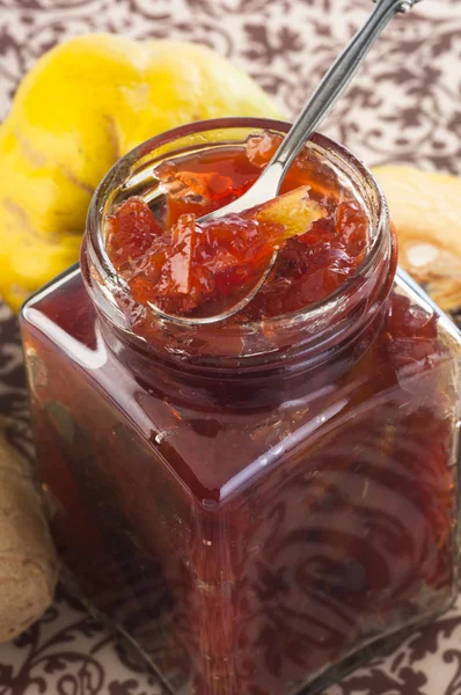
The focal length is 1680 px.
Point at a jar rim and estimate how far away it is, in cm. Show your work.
Position in the image: (234, 124)
Edges: (93, 200), (387, 228)
Apparent size = sqrt((387 - 93)^2 + (228 - 200)^2) = 295 px
Physical size: about 5.7 cm
Depth = focal length * physical size / apparent size = 1680 * 5.7 / 295 = 32.5 cm
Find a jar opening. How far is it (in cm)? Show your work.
Position in the image: (249, 331)
Edges: (89, 220), (390, 278)
Apparent size = sqrt((390 - 89)^2 + (278 - 220)^2) = 307 px
Physical size: about 5.7 cm
Depth = focal length * physical size / apparent size = 1680 * 5.7 / 307 = 31.2 cm
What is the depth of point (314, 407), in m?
0.319
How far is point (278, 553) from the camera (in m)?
0.334
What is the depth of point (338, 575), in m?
0.356
